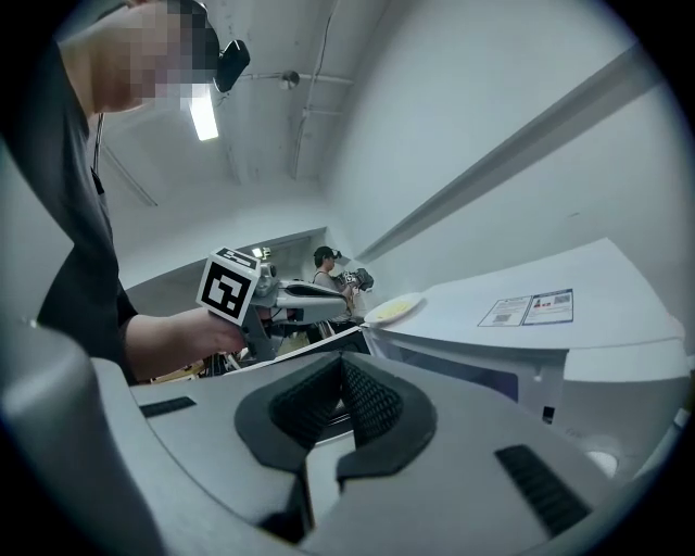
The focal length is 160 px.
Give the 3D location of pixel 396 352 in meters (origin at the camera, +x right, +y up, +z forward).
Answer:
(0.126, -0.190, 0.375)

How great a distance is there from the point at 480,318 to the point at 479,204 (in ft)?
3.91

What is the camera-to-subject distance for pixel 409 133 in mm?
984

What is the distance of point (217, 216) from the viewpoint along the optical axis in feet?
6.50

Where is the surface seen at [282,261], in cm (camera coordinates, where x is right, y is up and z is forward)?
(-204.0, 47.2, 514.2)

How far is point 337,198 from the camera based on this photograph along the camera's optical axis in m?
2.28

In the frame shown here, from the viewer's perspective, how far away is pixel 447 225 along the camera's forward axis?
117.3 cm

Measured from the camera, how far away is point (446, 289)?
35.4 centimetres

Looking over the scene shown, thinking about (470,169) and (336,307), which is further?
(470,169)

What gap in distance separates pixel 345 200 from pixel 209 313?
2214 mm

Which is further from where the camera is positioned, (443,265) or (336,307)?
(443,265)

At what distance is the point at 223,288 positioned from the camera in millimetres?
160

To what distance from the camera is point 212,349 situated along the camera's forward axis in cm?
18.4

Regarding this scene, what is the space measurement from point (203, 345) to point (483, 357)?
33.1cm

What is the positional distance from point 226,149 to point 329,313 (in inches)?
108.93

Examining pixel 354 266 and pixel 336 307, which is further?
pixel 354 266

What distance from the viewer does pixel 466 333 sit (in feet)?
0.46
